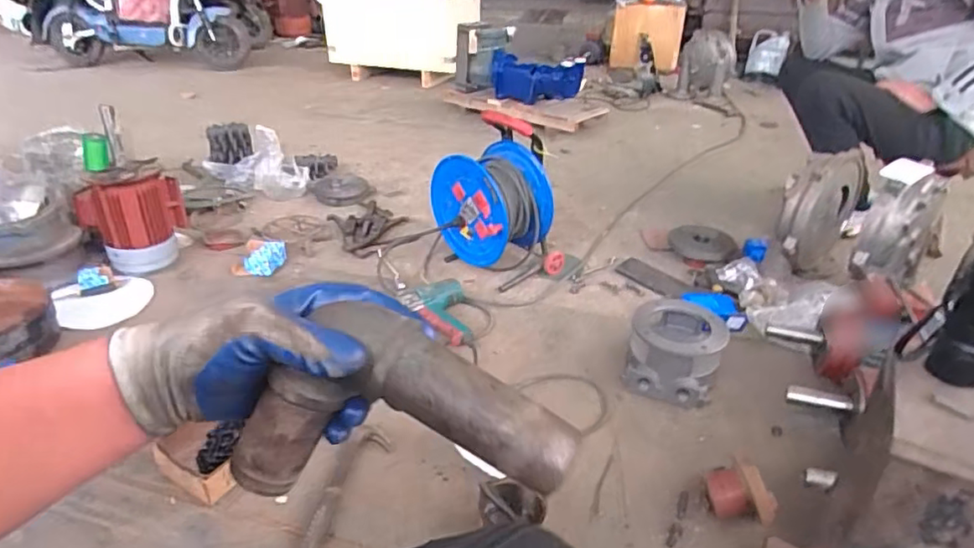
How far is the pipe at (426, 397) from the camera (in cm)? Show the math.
Edges: (237, 443), (580, 440)
Actual span ≈ 20.9 cm
Span in pixels = √((580 − 237)² + (443 − 440)²) = 343 px
Focal length ≈ 590 px
Distance from the camera = focal length × actual span / span in pixels = 590 × 20.9 / 343 = 36.0 cm
